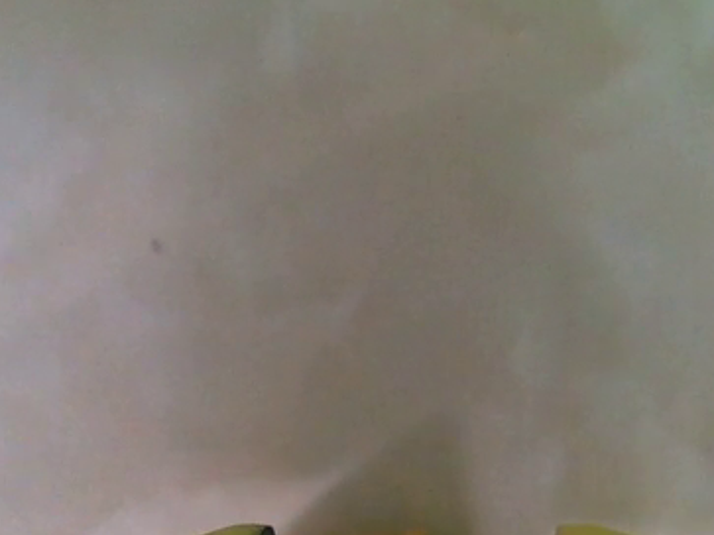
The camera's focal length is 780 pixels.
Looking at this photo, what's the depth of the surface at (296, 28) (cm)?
9.8 cm

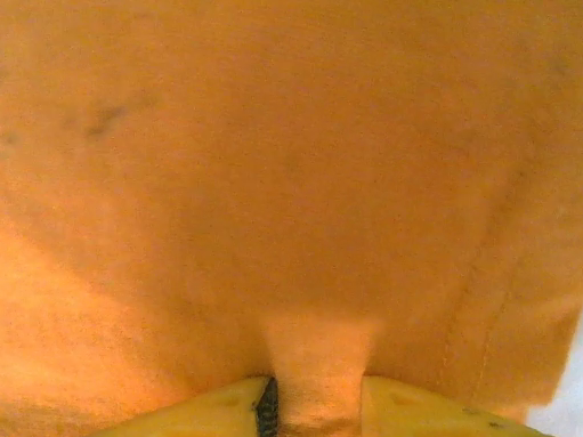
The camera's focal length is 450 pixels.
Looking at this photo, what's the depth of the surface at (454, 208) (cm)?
7.6 cm

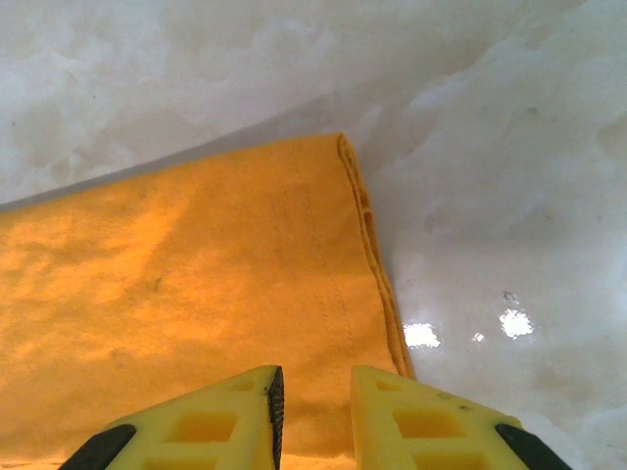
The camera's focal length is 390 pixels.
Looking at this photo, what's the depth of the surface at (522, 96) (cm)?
11.2 cm

